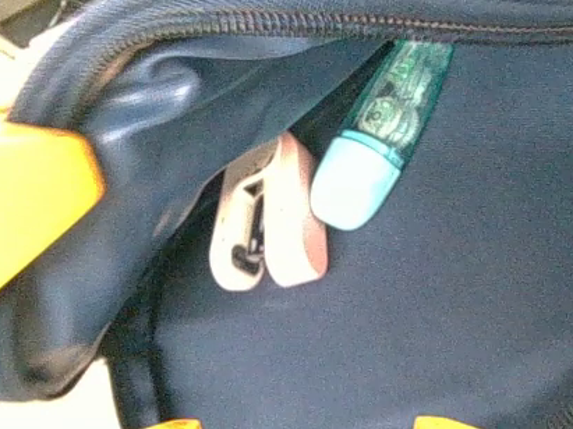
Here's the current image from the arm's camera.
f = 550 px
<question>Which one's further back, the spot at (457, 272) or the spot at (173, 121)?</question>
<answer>The spot at (457, 272).</answer>
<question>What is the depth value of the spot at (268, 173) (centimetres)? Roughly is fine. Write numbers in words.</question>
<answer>Twenty-two centimetres.</answer>
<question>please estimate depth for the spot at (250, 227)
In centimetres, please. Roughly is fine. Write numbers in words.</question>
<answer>Twenty-two centimetres.</answer>
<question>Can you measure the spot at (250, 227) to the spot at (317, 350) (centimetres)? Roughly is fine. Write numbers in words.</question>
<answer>Six centimetres.</answer>
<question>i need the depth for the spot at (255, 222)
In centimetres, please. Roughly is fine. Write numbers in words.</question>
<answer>Twenty-two centimetres.</answer>
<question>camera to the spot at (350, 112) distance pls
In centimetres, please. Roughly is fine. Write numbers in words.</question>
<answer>Twenty-two centimetres.</answer>
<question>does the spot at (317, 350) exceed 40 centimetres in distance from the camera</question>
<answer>No.</answer>
